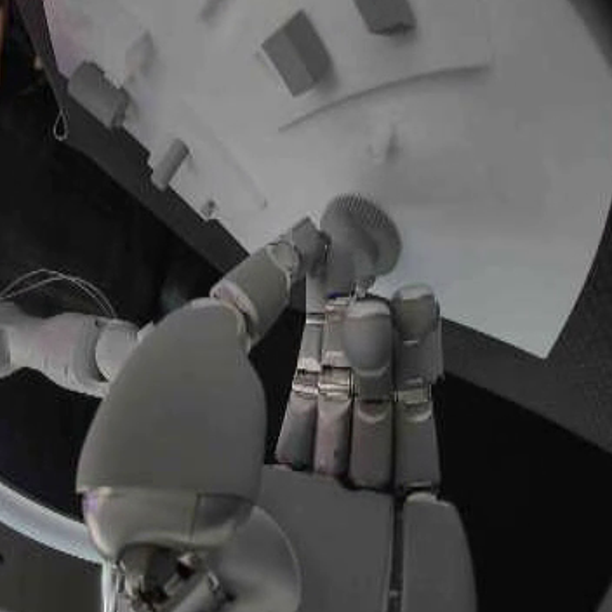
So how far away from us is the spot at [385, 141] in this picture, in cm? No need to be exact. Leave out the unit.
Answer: 9
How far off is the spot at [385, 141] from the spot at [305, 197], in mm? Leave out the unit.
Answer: 89
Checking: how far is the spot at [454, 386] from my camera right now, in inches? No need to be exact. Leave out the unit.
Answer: 11
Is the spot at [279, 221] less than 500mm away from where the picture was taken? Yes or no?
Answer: Yes.
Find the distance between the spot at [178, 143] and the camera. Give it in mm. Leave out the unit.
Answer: 165
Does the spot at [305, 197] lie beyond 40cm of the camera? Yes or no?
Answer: No.
